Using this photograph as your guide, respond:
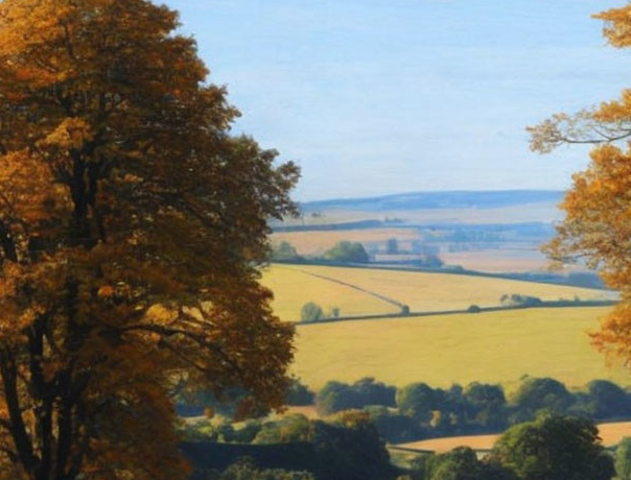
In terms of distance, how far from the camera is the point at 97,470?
31.9 meters

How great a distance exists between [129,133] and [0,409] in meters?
7.25

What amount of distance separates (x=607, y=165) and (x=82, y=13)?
11313 millimetres

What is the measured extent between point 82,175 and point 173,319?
12.3ft

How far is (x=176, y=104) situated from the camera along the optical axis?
30953mm

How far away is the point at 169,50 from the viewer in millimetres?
30543

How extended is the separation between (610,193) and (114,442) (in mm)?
12304

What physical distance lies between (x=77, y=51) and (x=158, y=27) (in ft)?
5.84

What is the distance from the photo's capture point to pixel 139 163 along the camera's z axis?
30.6 m

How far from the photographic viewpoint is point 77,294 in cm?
2936

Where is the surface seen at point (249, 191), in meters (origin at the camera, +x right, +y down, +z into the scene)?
(-1.49, -1.08, 31.87)

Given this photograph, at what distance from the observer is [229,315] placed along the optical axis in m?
31.0

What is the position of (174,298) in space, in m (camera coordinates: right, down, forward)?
(-2.97, 1.25, 29.97)

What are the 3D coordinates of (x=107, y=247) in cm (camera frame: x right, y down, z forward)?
(-417, 16, 2838)

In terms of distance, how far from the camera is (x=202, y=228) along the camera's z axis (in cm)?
3121

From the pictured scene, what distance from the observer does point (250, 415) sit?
106 feet

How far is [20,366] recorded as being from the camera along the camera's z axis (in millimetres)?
31956

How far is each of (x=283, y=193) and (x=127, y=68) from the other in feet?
15.4
